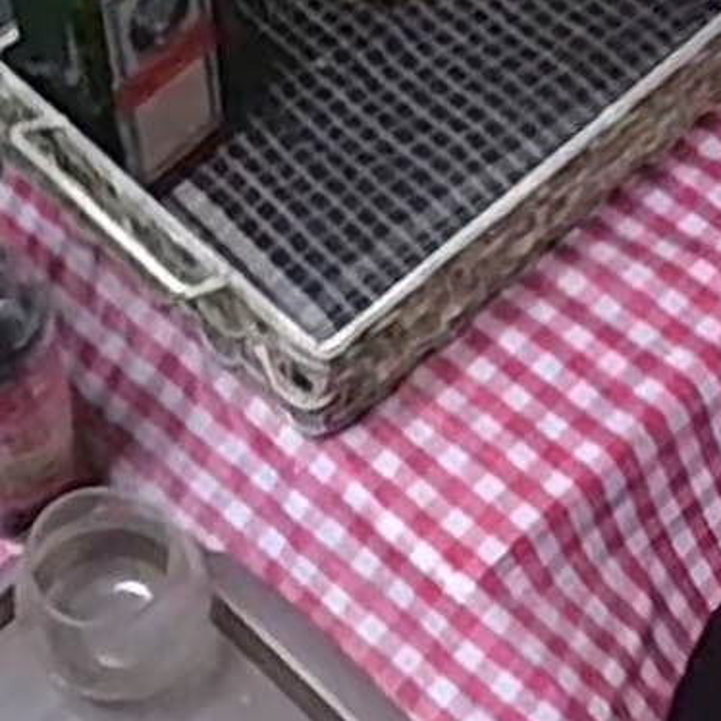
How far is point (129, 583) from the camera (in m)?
0.686
